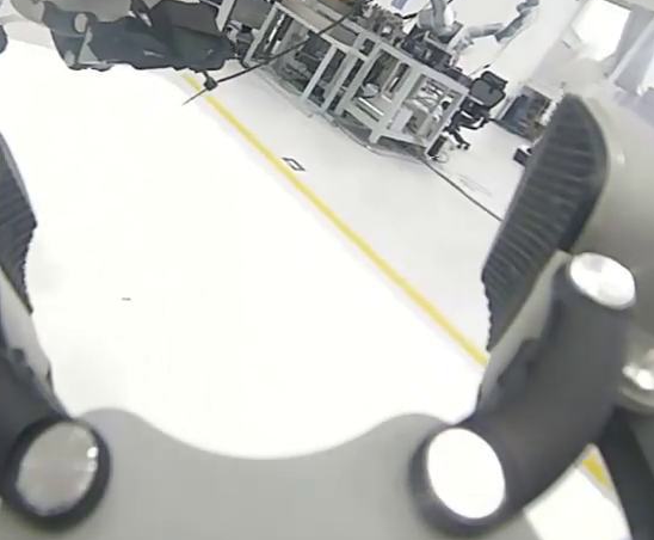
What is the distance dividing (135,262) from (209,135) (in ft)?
1.247

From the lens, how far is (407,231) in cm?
318.8

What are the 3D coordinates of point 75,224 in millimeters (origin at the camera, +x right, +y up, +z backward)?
(-223, 40, -461)

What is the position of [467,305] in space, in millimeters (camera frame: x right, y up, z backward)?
(660, -118, -2852)

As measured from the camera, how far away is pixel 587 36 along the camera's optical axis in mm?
6305

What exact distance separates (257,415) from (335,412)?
3.33 inches

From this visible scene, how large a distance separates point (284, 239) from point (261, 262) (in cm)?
8.2

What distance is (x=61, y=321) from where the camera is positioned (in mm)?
381

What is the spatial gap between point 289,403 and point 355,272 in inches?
11.14

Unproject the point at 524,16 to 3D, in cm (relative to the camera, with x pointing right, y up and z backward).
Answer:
(169.7, 213.7, -429.3)

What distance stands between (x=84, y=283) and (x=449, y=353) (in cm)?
44.0

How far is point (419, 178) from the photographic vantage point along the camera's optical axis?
14.184 ft

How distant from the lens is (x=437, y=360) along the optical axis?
67.6 cm

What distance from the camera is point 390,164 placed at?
4.214 m

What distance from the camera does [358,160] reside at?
3.777m

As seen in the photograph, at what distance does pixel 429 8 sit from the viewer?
3.743 m

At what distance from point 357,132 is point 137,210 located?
3972 millimetres

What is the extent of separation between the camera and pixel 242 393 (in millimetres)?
445
